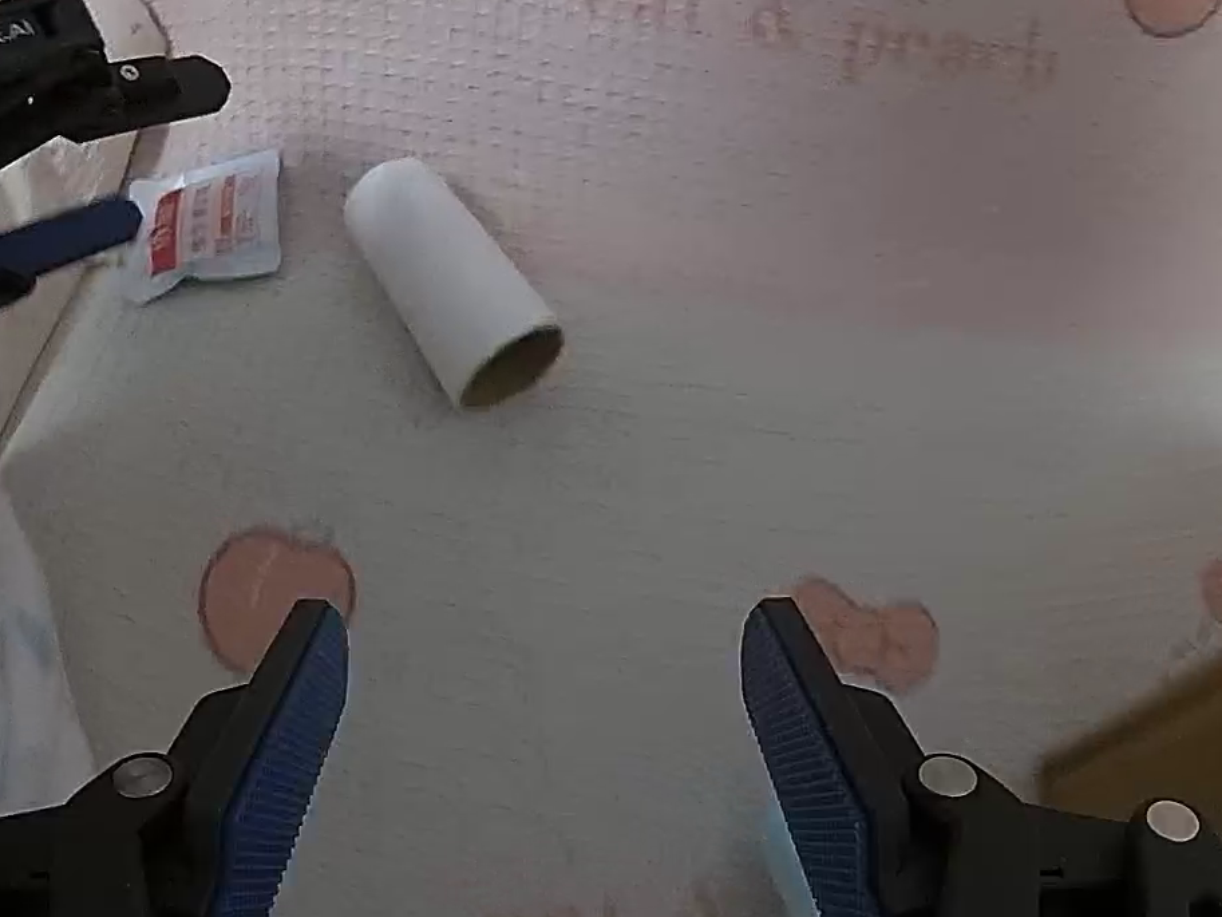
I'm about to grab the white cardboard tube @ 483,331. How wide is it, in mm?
46 mm
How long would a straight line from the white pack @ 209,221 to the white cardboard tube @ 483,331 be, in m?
0.145 m
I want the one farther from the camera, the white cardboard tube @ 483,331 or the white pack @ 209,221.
The white pack
